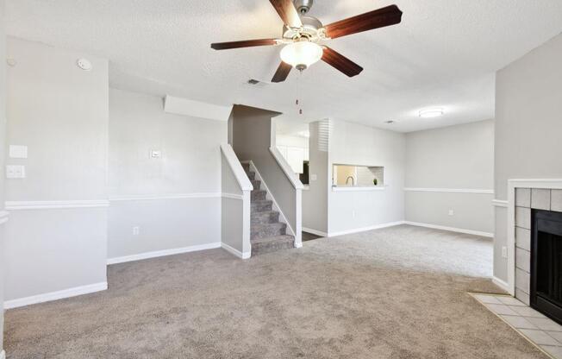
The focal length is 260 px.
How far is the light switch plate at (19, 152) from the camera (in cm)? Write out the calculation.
Edges: (8, 151), (27, 151)
Actual size: about 16.5 cm
Size in pixels = 27 - 8 = 19 px
Depth = focal length * actual size / size in pixels = 260 * 16.5 / 19 = 225.8 cm
